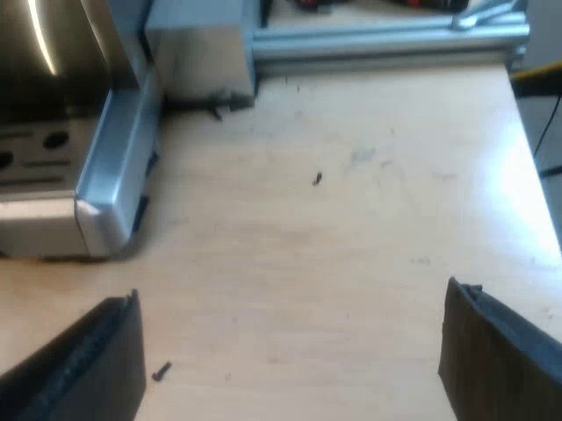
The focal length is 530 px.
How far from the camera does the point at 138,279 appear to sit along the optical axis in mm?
389

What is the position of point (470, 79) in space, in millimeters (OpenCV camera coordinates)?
(164, -128, 489)

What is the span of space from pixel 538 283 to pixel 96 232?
0.296m

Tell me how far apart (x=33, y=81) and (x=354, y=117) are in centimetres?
26.6

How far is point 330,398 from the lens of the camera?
0.320 meters

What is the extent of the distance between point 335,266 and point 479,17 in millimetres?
282

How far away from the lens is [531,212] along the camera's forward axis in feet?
1.275

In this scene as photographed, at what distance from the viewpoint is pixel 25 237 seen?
376 millimetres

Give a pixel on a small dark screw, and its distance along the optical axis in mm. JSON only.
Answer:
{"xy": [162, 372], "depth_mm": 341}

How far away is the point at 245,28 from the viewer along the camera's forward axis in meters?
0.456

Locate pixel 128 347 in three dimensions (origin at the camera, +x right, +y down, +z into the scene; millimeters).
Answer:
(-30, 24, 100)

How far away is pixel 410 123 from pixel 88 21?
26.6cm

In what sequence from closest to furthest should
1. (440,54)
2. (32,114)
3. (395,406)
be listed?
(395,406)
(32,114)
(440,54)

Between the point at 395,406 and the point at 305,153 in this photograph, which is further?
the point at 305,153

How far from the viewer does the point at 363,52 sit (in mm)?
496

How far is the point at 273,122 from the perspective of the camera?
18.87 inches

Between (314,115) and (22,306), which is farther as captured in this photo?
(314,115)

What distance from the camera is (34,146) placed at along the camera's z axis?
397 millimetres
